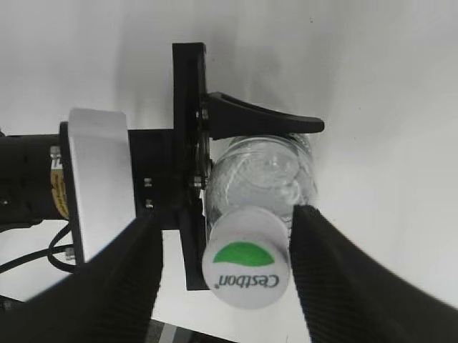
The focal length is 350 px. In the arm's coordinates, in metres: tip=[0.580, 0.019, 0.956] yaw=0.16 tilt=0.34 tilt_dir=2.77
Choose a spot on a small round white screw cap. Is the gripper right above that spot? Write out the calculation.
Small round white screw cap: at (247, 268)
Spot straight below the gripper: (233, 221)
Offset right in the image ≈ 0.007 m
Offset up in the image ≈ -0.013 m
Image right, in the arm's axes = (cos(yaw), sin(yaw)) = (cos(0.16), sin(0.16)) = (0.987, 0.159)
Image up, in the arm's axes = (-sin(yaw), cos(yaw)) = (-0.159, 0.987)
Move = offset right * image right + offset up * image up = 0.007 * (0.987, 0.159) + (-0.013) * (-0.159, 0.987) = (0.009, -0.012) m
Target = tip + move = (0.580, 0.019) + (0.009, -0.012) = (0.589, 0.007) m
Distance to move = sqrt(0.009^2 + (-0.012)^2) = 0.015 m
Lined up (within 0.02 m)? 0.015 < 0.02, so yes
